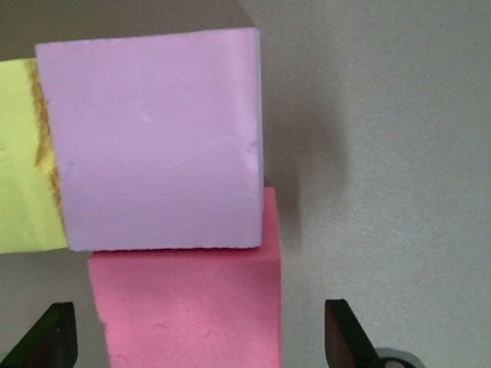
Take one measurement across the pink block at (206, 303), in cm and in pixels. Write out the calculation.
Physical span ~ 5.8 cm
Opposite edges: (97, 308), (281, 301)
Apparent span = sqrt((281 - 97)**2 + (308 - 301)**2) = 184 px
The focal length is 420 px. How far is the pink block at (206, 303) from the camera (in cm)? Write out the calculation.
Distance from the camera = focal length * physical span / apparent span = 420 * 5.8 / 184 = 13.2 cm
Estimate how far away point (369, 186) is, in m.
0.18
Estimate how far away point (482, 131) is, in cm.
16.8
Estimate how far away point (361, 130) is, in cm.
17.2
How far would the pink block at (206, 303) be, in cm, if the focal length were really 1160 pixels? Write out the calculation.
Distance from the camera = focal length * physical span / apparent span = 1160 * 5.8 / 184 = 36.6 cm
